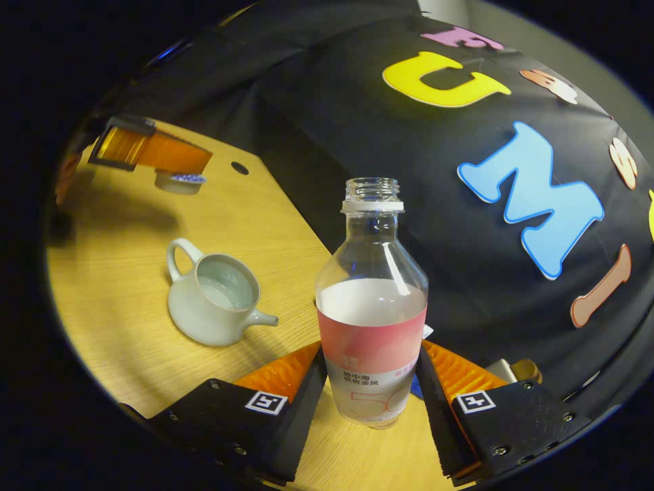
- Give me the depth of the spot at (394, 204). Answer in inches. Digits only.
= 3.6
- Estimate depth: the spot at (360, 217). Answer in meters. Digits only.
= 0.094
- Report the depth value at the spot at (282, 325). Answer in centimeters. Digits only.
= 22.6
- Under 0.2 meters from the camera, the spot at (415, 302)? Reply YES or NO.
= YES
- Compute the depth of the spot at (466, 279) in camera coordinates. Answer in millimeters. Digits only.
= 388
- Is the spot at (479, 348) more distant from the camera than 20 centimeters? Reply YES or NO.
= YES
